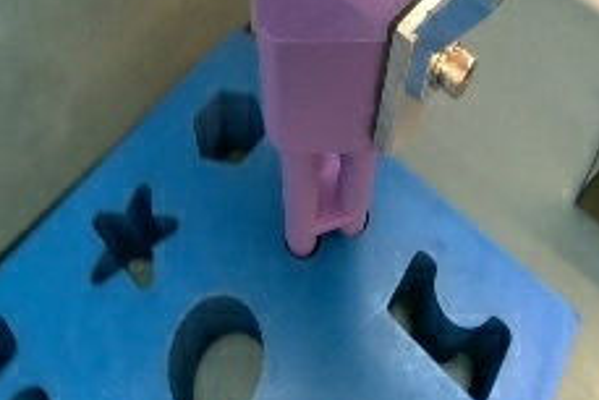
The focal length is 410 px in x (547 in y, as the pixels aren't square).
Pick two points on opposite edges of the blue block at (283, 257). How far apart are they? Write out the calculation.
Actual size ≈ 25.0 cm
Edge pixels: (9, 257), (508, 257)
Size in pixels = 508 - 9 = 499 px
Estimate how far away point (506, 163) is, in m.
0.283
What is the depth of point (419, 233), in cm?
20.7
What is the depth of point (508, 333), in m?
0.184
